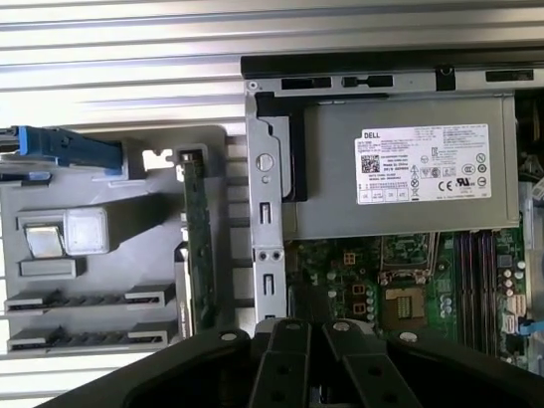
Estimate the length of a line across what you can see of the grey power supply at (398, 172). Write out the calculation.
True size ≈ 7.6 cm
Edge pixels: (395, 101), (402, 233)
Size in pixels = √((402 - 395)² + (233 - 101)²) = 132 px
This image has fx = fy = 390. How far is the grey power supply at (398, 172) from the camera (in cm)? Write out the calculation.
Depth = focal length × true size / size in pixels = 390 × 7.6 / 132 = 22.5 cm
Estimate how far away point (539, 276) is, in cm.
38.2
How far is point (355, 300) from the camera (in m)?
0.366
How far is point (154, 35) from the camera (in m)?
0.377
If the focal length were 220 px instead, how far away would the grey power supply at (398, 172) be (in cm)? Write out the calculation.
Depth = focal length × true size / size in pixels = 220 × 7.6 / 132 = 12.7 cm
